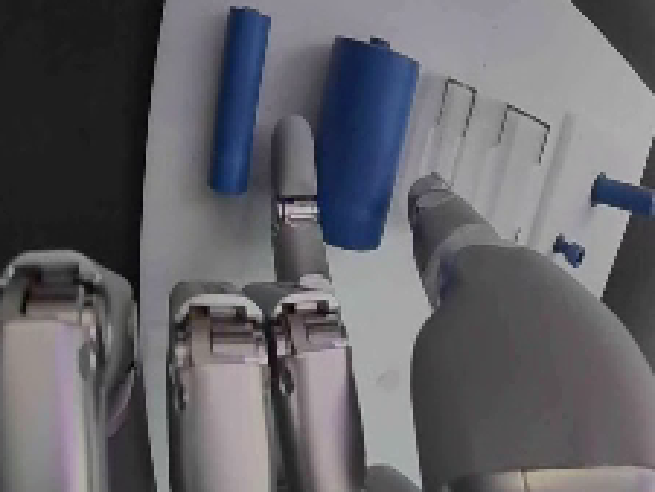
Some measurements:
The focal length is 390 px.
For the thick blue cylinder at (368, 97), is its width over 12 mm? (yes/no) yes
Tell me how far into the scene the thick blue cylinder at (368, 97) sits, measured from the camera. about 126 mm
